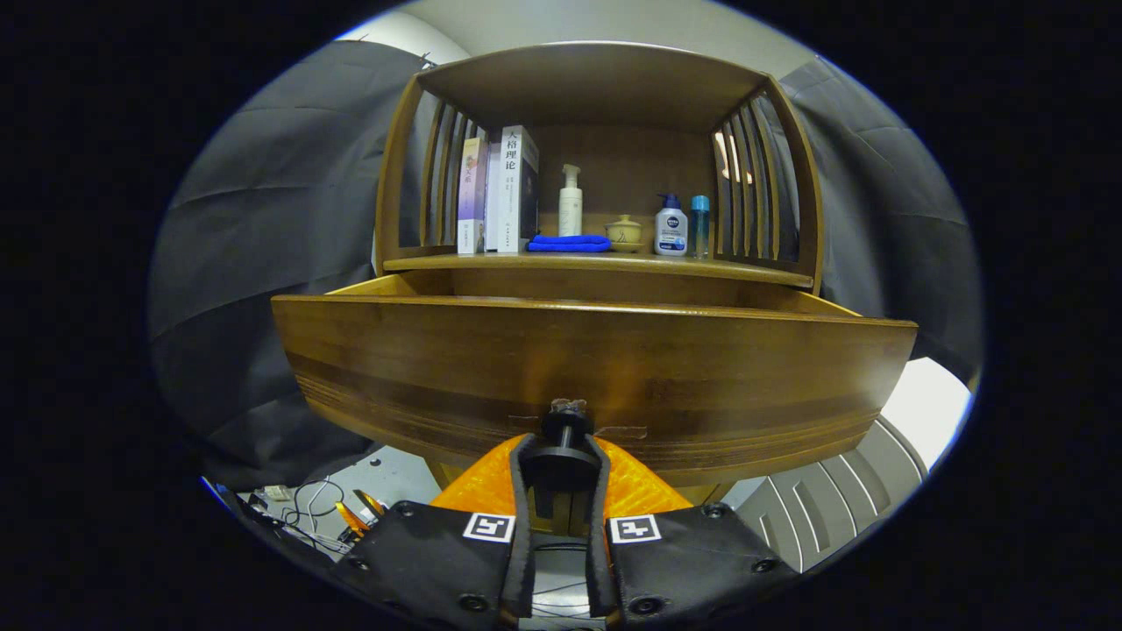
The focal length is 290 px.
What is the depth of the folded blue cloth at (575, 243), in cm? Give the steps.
Physical span ≈ 13.5 cm
Opposite edges: (529, 243), (611, 243)
Span in pixels = 611 − 529 = 82 px
Distance from the camera = focal length × physical span / span in pixels = 290 × 13.5 / 82 = 47.7 cm
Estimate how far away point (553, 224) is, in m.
0.592
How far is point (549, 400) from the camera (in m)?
0.149
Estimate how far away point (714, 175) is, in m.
0.496
